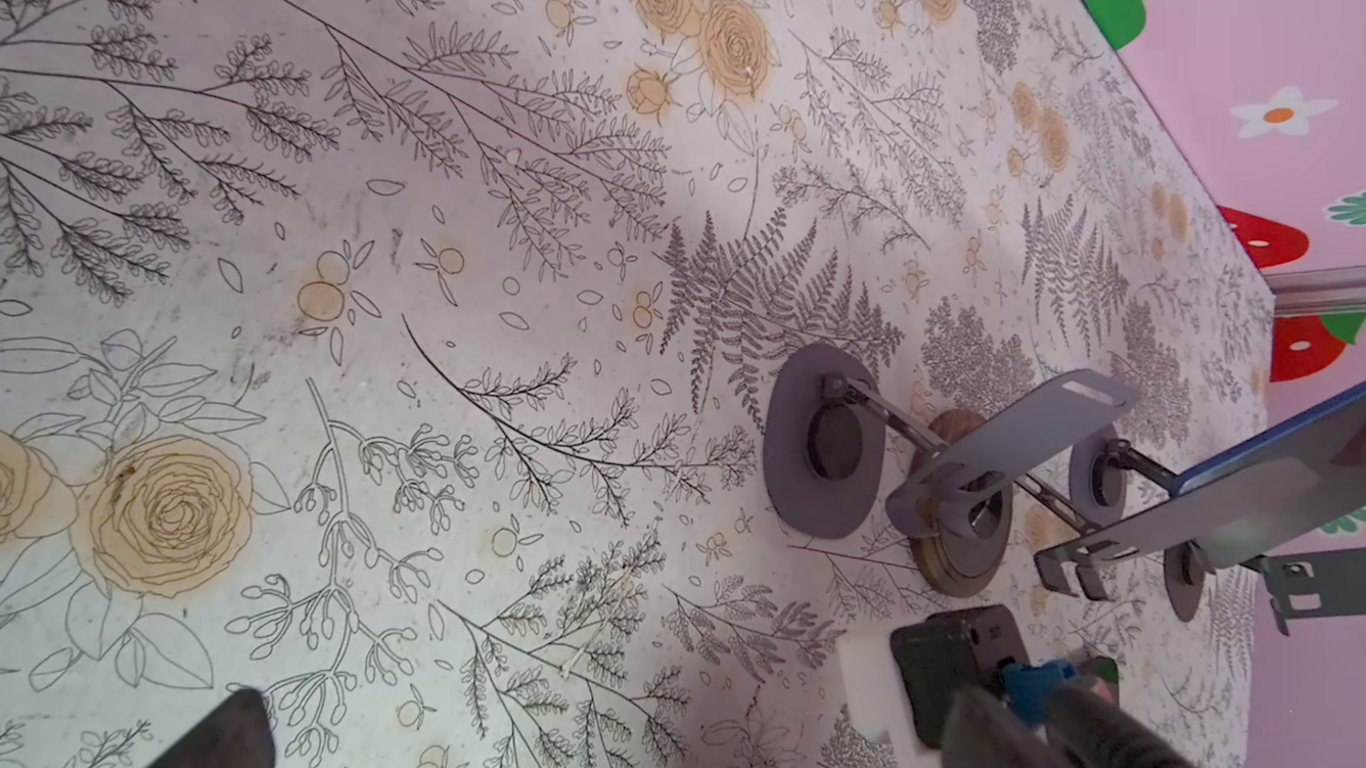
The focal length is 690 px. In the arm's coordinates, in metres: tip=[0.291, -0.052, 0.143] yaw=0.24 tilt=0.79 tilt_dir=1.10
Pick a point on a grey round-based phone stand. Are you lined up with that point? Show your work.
Grey round-based phone stand: at (821, 438)
Going straight down, the gripper lands at: (357, 559)
Gap right in the image ≈ 0.202 m
Gap up in the image ≈ 0.029 m
Image right, in the arm's axes = (cos(yaw), sin(yaw)) = (cos(0.24), sin(0.24)) = (0.971, 0.238)
Image up, in the arm's axes = (-sin(yaw), cos(yaw)) = (-0.238, 0.971)
Move = gap right · image right + gap up · image up = 0.202 · (0.971, 0.238) + 0.029 · (-0.238, 0.971) = (0.189, 0.076) m
Target = tip + move = (0.291, -0.052) + (0.189, 0.076) = (0.480, 0.024) m
Length of the move = √(0.189² + 0.076²) = 0.204 m
Lined up (within 0.02 m)? 0.204 ≥ 0.02, so no
